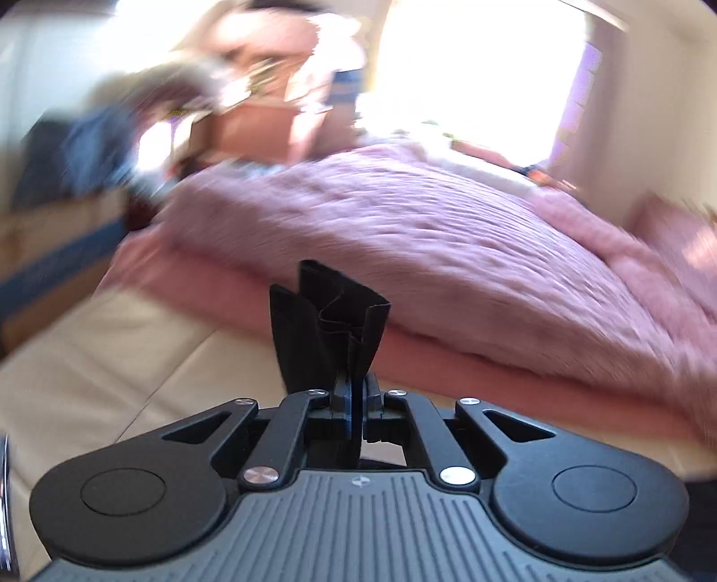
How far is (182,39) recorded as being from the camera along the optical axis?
1036 mm

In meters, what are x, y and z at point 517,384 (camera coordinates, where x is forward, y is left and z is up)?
(0.435, -0.230, -0.123)

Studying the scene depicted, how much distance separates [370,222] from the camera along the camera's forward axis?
605 millimetres

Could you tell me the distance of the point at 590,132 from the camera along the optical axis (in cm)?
155.9

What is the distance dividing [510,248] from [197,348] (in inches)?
28.99

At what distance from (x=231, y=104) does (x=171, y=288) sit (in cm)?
116.9

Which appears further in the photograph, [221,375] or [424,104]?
[424,104]

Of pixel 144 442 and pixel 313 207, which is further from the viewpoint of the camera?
pixel 313 207

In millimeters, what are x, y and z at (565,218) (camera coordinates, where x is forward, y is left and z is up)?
(1394, -1028, 403)

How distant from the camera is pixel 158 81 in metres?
0.903

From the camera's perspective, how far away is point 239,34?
1203 mm

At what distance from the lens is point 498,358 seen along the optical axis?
44.9cm

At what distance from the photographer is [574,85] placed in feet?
4.839

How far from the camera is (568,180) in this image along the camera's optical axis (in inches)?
70.03

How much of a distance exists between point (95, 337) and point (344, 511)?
0.444 meters

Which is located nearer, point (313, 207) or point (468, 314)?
point (468, 314)

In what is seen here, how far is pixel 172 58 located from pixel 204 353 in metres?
1.328
